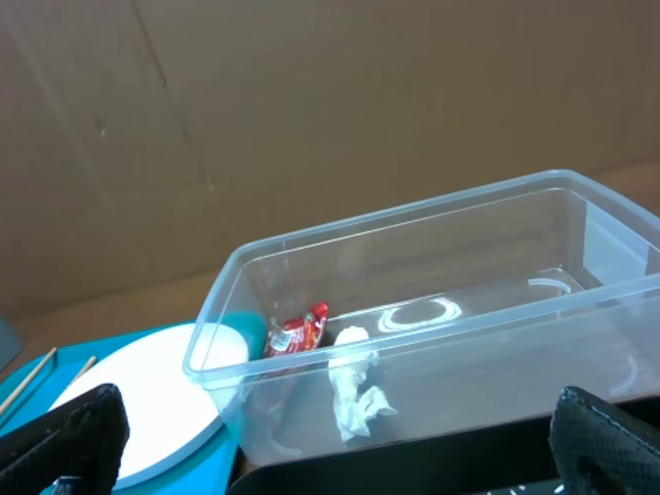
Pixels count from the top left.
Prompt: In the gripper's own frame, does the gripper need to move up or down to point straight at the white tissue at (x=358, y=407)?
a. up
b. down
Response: b.

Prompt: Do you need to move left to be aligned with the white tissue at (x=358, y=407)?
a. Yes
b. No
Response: b.

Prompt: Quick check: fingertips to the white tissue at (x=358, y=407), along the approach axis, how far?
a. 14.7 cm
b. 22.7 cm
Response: a.

